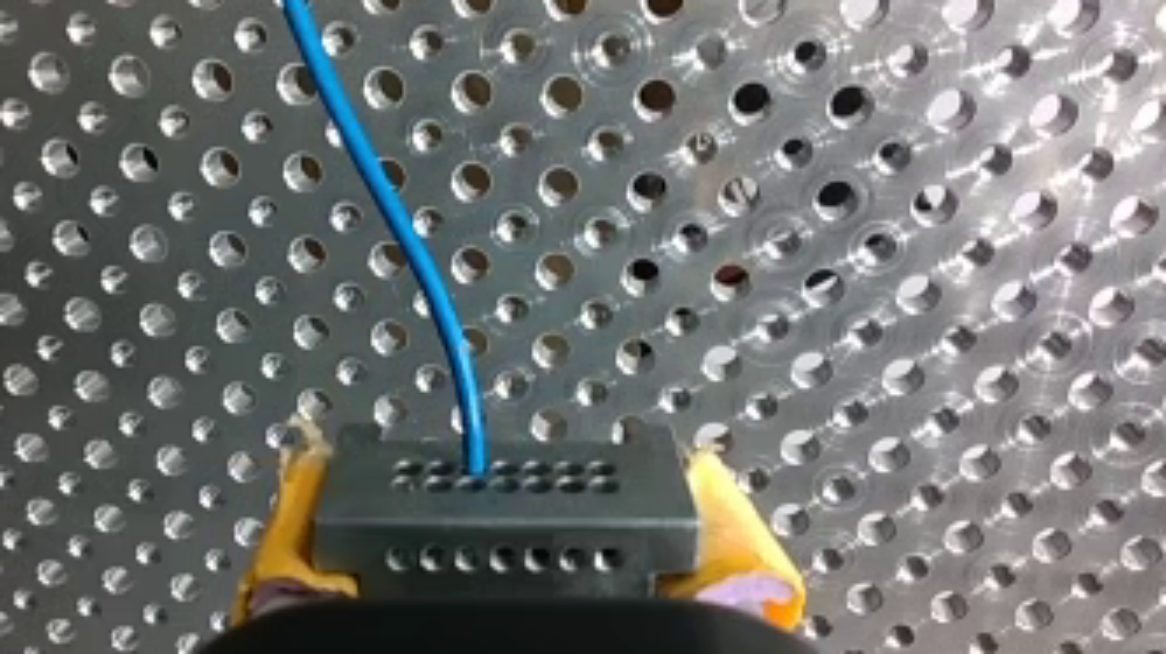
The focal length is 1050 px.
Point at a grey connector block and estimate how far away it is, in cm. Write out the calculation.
Location: (572, 522)
Opposite edges: (320, 512), (695, 512)
Apparent size = 695 - 320 = 375 px
Actual size ≈ 4.0 cm
Distance = focal length * actual size / apparent size = 1050 * 4.0 / 375 = 11.2 cm
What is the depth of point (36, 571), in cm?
30.5
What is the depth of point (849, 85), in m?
0.22
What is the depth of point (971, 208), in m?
0.23
